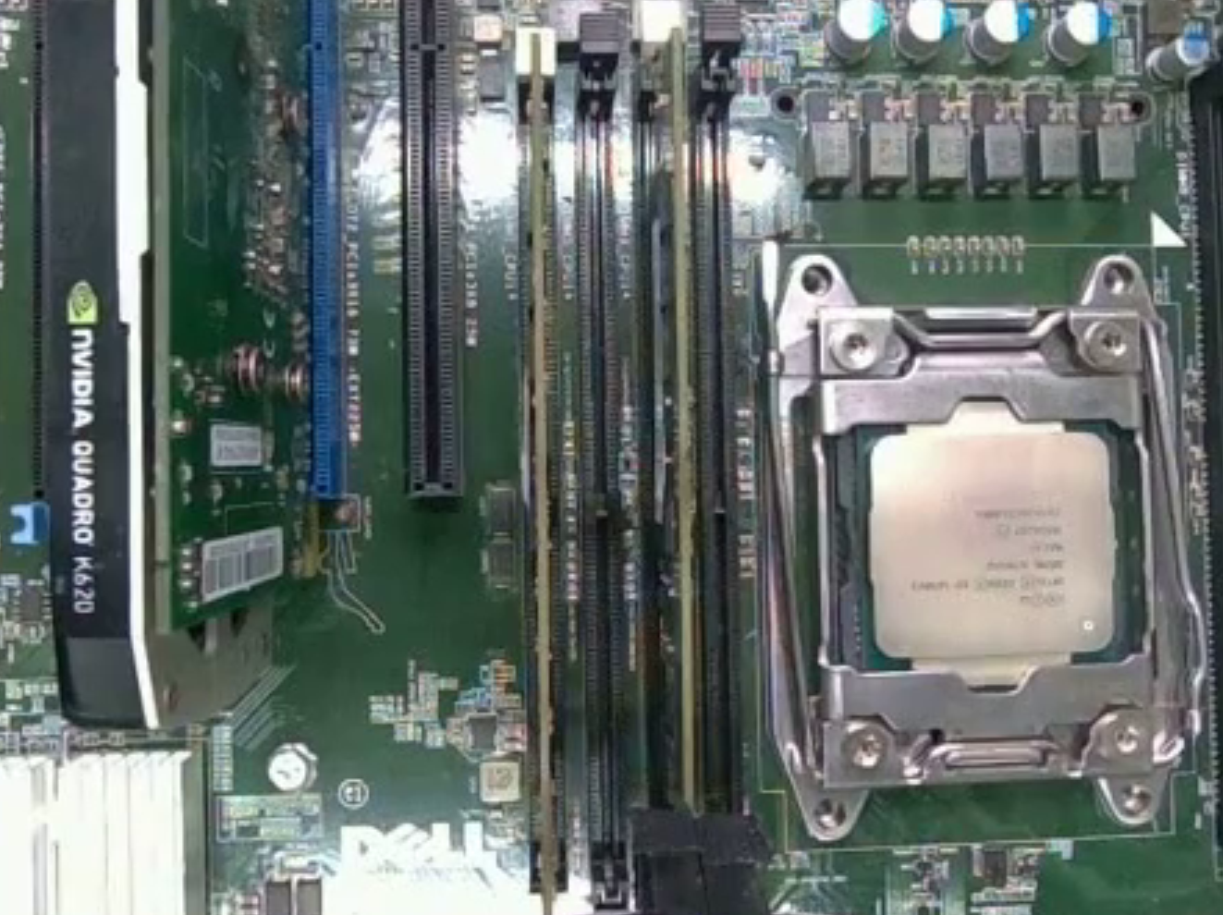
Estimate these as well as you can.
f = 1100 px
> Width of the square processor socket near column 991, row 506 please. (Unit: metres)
about 0.044 metres
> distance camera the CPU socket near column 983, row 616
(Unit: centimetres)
about 19.0 centimetres
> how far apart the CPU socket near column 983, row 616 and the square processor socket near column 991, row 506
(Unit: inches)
about 0.8 inches
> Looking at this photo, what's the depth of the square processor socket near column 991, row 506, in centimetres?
about 19.0 centimetres
